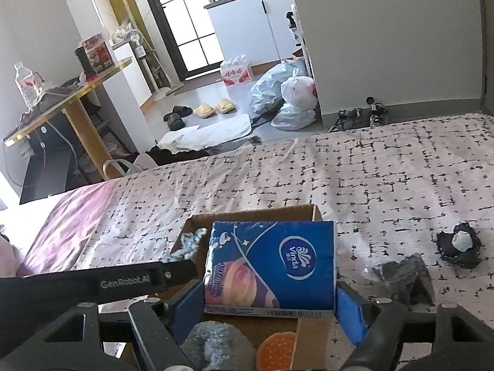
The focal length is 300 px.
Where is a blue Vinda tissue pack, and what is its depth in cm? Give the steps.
Pixel: (263, 268)
Edges: (205, 269), (336, 269)
Span in the image = 336 - 205 = 131 px
Real span ~ 6.2 cm
Depth = focal length * real span / span in the image = 300 * 6.2 / 131 = 14.2 cm
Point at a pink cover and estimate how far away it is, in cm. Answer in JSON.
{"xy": [55, 250], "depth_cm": 58.9}
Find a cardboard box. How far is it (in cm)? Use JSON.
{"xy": [311, 331], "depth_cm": 21.8}
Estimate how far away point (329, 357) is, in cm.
26.6
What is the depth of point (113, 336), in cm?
7.9
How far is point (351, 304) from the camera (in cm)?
10.7
